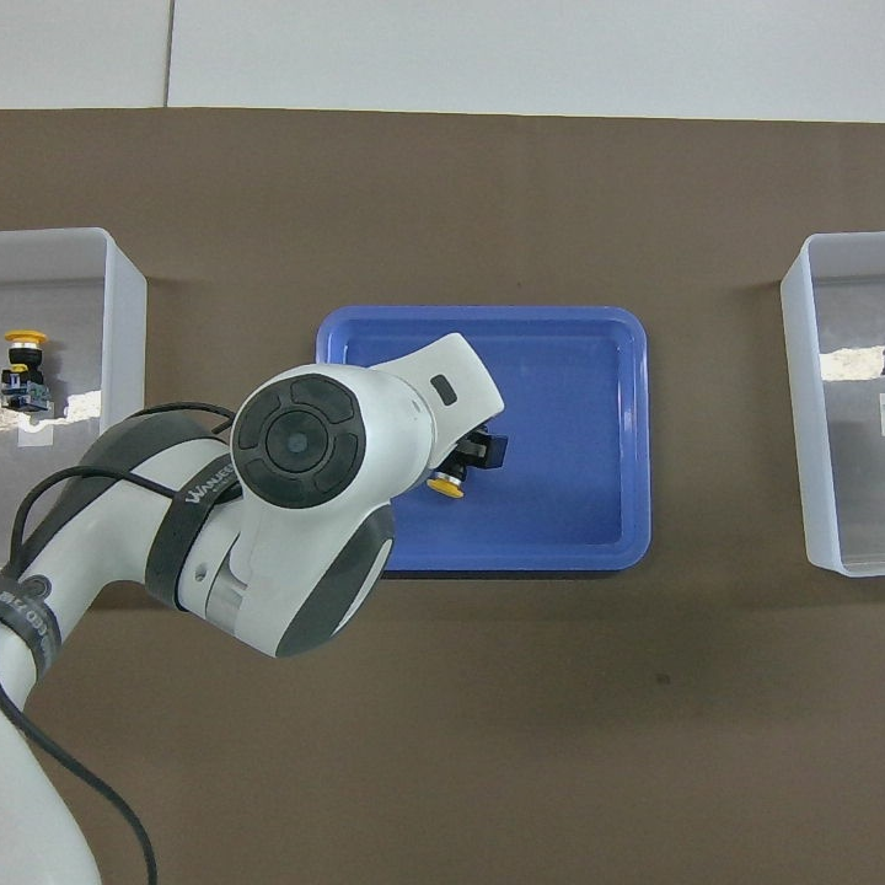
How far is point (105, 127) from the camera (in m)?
0.93
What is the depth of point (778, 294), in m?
0.90
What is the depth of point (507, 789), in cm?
83.2
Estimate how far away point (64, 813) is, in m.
0.38
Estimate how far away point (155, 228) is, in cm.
90.3
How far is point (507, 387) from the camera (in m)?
0.88
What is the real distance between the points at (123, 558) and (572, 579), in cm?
47.6
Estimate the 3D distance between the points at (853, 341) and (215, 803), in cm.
80.4
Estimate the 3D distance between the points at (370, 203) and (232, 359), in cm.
22.5
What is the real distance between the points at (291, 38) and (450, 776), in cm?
81.0
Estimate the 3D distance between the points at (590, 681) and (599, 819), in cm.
13.1
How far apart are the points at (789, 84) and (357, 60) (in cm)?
48.4
